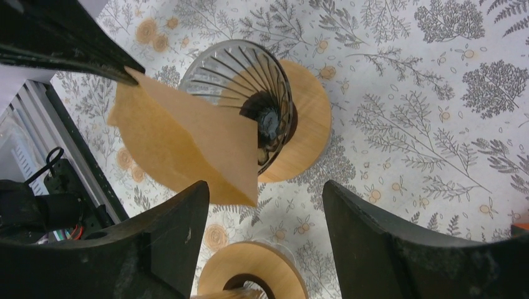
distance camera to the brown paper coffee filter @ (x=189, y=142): 167 millimeters
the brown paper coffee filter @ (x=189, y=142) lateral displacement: left 47 millimeters
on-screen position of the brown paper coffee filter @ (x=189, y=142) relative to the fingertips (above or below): above
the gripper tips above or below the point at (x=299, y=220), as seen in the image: above
